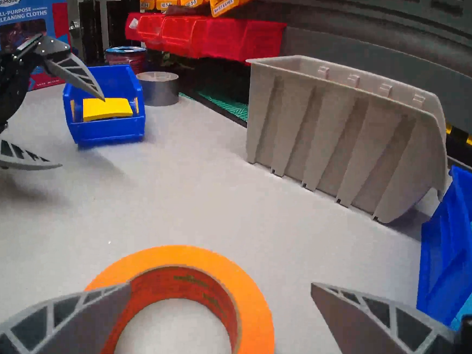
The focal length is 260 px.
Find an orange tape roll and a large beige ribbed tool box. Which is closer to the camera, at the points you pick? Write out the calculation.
Orange tape roll: pixel (190, 273), depth ≈ 16.0 cm
Large beige ribbed tool box: pixel (359, 136), depth ≈ 25.1 cm
Compare the depths: 16.0 < 25.1
Closer: orange tape roll
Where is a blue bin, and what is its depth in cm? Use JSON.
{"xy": [448, 278], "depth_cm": 16.3}
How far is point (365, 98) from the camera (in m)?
0.228
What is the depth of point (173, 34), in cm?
50.9
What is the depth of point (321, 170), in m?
0.284
